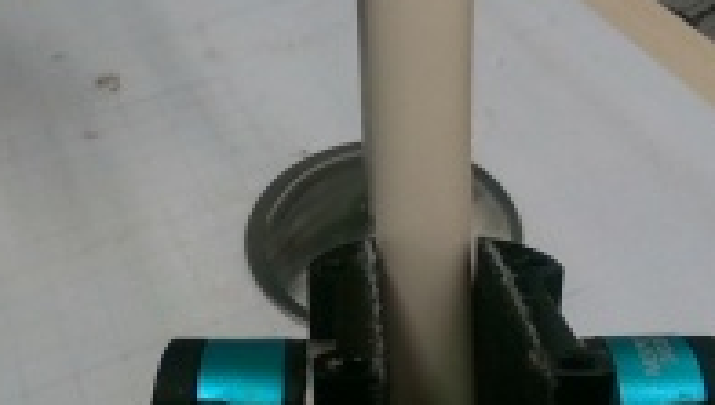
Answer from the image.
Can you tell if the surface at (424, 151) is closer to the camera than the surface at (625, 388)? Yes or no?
No
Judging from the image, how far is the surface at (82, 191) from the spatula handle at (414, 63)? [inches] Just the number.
16.1
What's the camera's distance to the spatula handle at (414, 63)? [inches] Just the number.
3.7
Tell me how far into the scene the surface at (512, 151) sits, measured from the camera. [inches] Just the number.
18.9
